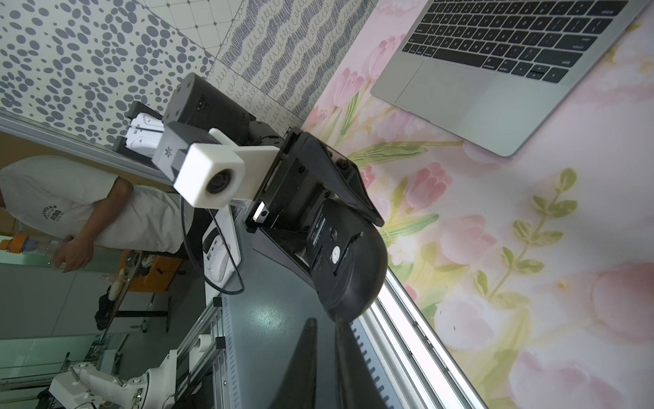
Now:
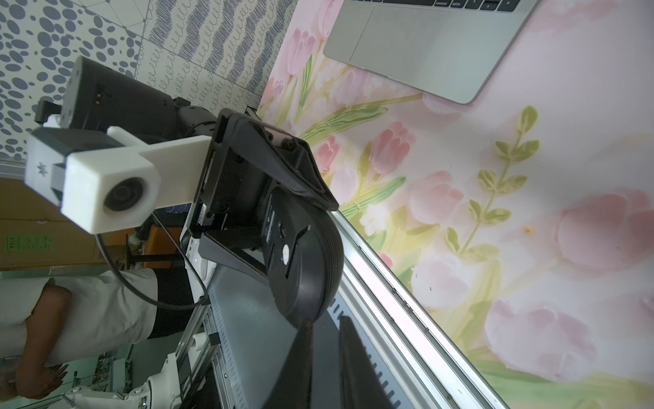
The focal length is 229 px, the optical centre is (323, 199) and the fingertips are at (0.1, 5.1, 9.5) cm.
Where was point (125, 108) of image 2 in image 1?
[215, 116]
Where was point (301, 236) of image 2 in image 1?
[354, 240]
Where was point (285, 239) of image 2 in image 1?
[335, 242]
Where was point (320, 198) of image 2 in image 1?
[370, 212]
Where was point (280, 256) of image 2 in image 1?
[329, 256]
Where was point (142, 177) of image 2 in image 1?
[234, 170]
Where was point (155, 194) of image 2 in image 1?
[237, 185]
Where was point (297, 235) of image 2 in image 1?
[350, 238]
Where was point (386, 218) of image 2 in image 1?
[415, 251]
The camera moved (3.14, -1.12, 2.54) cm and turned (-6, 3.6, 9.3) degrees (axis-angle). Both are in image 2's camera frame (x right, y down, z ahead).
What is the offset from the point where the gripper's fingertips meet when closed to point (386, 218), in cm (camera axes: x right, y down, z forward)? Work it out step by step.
Same point in image 1: (415, 251)
Lens distortion: small
With the camera's turn undone = (415, 251) rotated by (6, -3.6, -9.3) degrees = (402, 212)
Shift in x = 402 - 386 = 16 px
Pixels from centre = 402 - 323 = 79 px
Depth = (focal length · move right - pixels from centre · move ahead) / shift = (229 · 3.14 - 79 · 2.54) / 16 = (719.06 - 200.66) / 16 = 518.4 / 16 = 32.4 cm
Right of the camera ≈ 8.9 cm
Down from the camera ≈ 2.4 cm
From the fingertips = (right, down, depth) - fingertips = (8.9, 2.4, 32.4) - (0.1, 5.1, 9.5) = (8.8, -2.7, 22.9) cm
Between the fingers? no
